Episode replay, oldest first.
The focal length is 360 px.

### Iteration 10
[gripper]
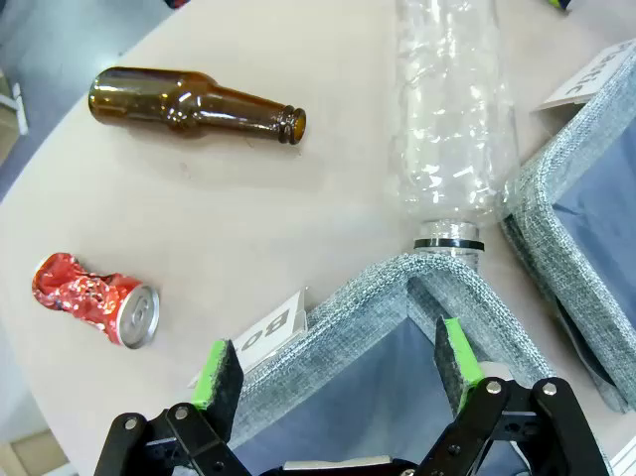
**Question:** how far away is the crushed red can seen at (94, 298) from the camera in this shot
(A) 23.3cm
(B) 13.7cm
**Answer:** (A) 23.3cm

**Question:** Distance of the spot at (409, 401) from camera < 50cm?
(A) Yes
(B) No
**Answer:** (A) Yes

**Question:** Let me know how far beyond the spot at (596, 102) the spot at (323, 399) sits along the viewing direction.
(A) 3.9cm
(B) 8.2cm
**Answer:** (B) 8.2cm

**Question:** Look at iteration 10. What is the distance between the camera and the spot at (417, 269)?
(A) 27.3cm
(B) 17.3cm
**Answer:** (B) 17.3cm

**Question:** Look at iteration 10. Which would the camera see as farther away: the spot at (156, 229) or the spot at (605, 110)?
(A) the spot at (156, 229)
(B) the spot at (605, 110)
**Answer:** (A) the spot at (156, 229)


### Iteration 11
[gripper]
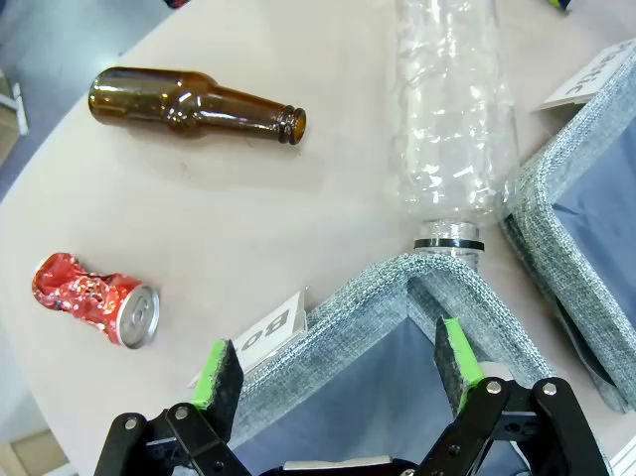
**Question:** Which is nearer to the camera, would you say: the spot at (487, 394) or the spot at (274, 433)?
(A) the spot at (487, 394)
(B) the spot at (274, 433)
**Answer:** (A) the spot at (487, 394)

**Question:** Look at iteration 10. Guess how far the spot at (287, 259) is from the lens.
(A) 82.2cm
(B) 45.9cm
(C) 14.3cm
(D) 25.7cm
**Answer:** (D) 25.7cm

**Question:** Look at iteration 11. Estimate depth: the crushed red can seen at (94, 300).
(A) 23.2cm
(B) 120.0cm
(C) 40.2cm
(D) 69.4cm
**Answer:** (A) 23.2cm


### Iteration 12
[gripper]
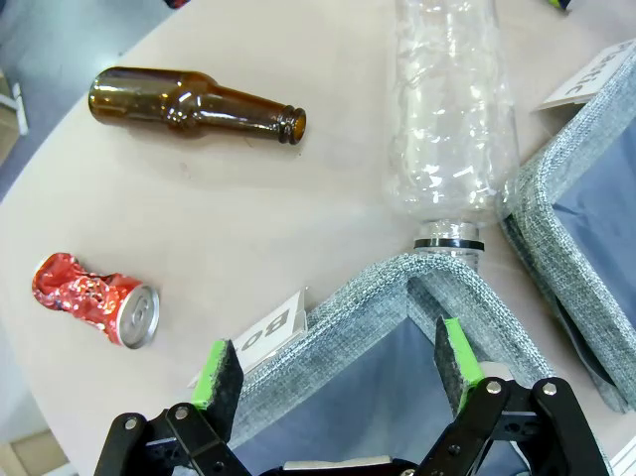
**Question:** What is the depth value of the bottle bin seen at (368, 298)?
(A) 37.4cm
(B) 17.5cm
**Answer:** (B) 17.5cm

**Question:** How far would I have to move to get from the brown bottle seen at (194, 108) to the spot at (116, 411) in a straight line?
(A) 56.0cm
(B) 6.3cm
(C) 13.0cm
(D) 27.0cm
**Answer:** (D) 27.0cm

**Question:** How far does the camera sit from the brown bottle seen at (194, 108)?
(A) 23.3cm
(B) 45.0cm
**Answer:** (A) 23.3cm


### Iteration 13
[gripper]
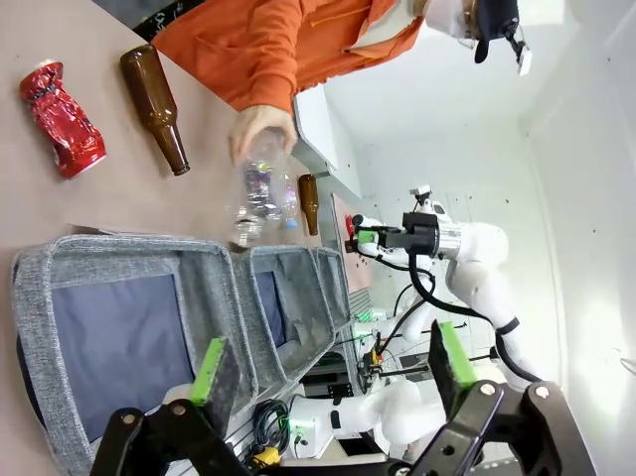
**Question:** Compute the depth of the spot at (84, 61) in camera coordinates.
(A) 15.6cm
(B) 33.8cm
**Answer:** (B) 33.8cm


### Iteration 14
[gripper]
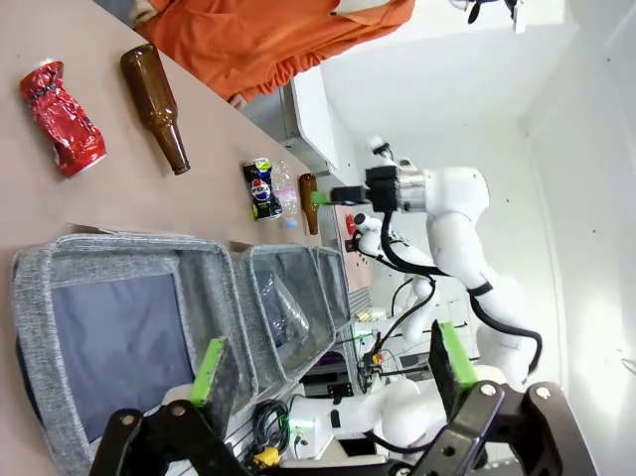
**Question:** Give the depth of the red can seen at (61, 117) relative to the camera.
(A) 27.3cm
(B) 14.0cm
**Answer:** (A) 27.3cm

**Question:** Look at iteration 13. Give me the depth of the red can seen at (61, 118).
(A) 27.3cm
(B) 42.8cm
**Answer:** (A) 27.3cm

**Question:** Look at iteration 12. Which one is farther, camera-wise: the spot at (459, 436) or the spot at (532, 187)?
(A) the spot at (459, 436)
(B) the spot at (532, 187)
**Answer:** (B) the spot at (532, 187)

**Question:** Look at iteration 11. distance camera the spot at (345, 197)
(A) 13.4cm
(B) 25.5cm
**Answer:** (B) 25.5cm

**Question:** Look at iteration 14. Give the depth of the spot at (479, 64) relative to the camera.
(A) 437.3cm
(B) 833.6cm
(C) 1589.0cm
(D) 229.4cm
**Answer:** (D) 229.4cm

